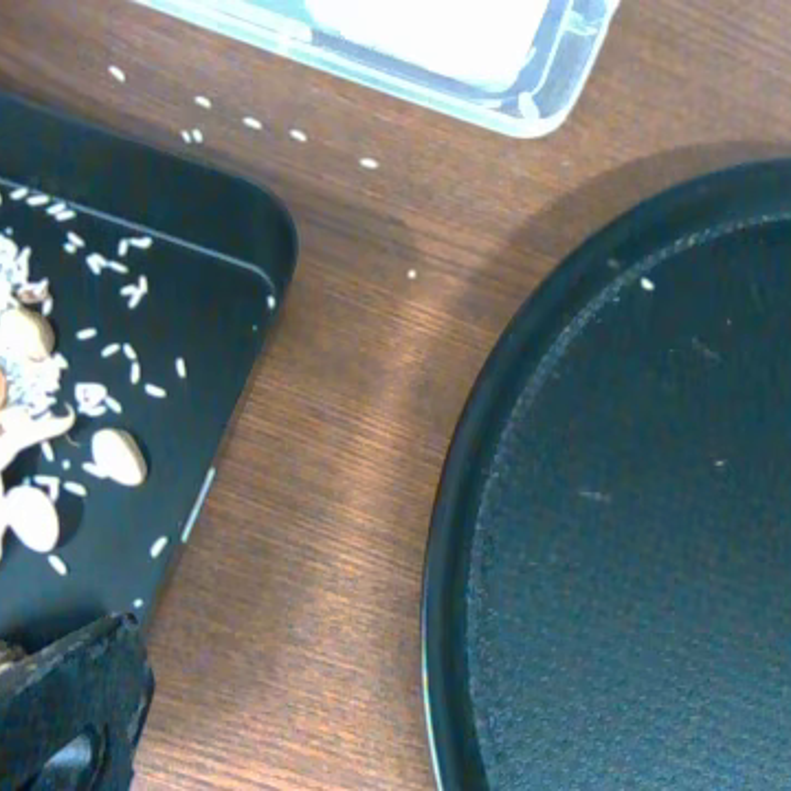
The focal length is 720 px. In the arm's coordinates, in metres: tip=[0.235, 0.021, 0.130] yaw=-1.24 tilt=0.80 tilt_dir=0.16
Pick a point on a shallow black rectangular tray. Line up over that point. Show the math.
Shallow black rectangular tray: pixel (218, 262)
Where the gripper would land: (421, 646)
Error right in the picture ≈ -0.076 m
Error up in the picture ≈ 0.127 m
Picture right, in the arm's axes = (cos(yaw), sin(yaw)) = (cos(-1.24), sin(-1.24)) = (0.325, -0.946)
Picture up, in the arm's axes = (-sin(yaw), cos(yaw)) = (0.946, 0.325)
Move = error right · picture right + error up · picture up = -0.076 · (0.325, -0.946) + 0.127 · (0.946, 0.325) = (0.095, 0.113) m
Target = tip + move = (0.235, 0.021) + (0.095, 0.113) = (0.330, 0.134) m
Length of the move = √(0.095² + 0.113²) = 0.148 m
Lined up before moving (within 0.02 m)? 0.148 ≥ 0.02, so no
